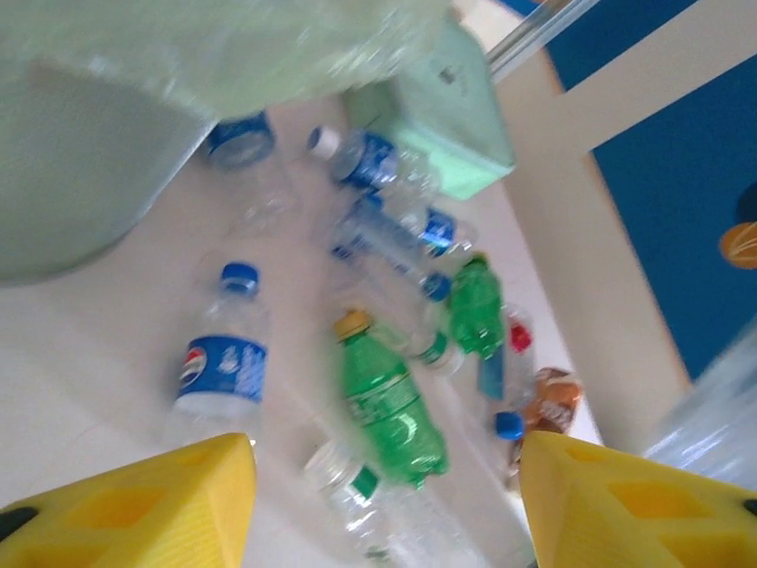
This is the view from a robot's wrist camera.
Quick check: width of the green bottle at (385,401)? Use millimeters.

Approx. 62 mm

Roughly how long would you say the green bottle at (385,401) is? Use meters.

Approx. 0.151 m

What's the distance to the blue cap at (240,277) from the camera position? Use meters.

Approx. 0.365 m

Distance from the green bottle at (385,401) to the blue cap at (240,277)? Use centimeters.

Approx. 15.6 cm

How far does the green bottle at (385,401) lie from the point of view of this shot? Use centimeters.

Approx. 39.0 cm

